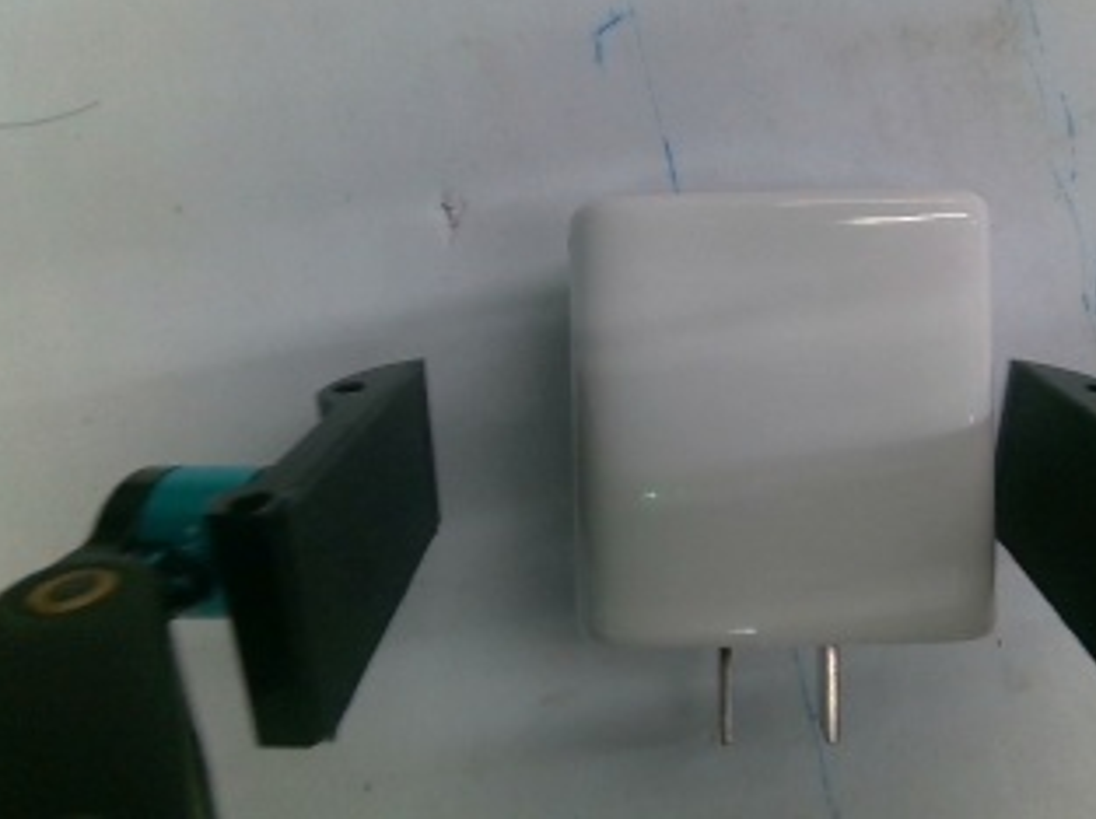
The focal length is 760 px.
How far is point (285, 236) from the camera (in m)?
0.11
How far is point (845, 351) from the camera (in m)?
0.08
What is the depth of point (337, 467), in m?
0.07
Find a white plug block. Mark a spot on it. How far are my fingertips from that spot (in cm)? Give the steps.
Where the fingertips would meet: at (709, 449), depth: about 11.4 cm
White plug block: at (786, 425), depth: about 8.0 cm
Forward = object depth - fingertip depth = 8.0 - 11.4 = -3.4 cm
Right of the fingertips: about 0.5 cm
Down from the fingertips: about -0.5 cm
Straight-line distance = sqrt(forward^2 + right^2 + down^2) = sqrt((-3.4)^2 + 0.5^2 + (-0.5)^2) = 3.5 cm
